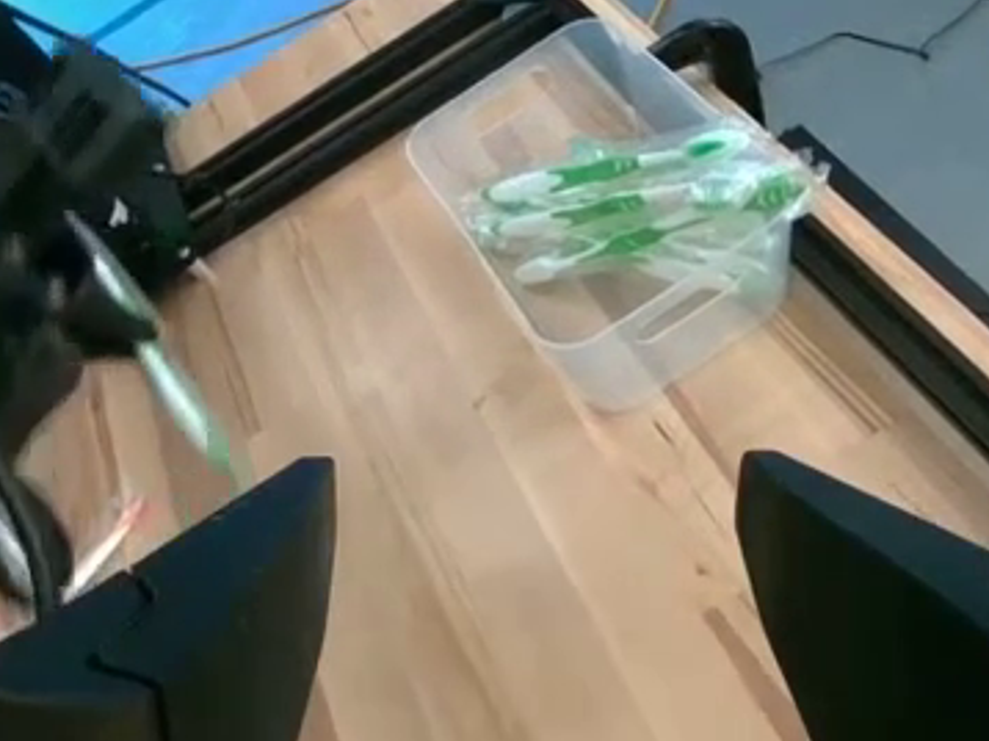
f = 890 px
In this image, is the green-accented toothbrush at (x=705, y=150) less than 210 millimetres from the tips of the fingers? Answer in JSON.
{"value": false}
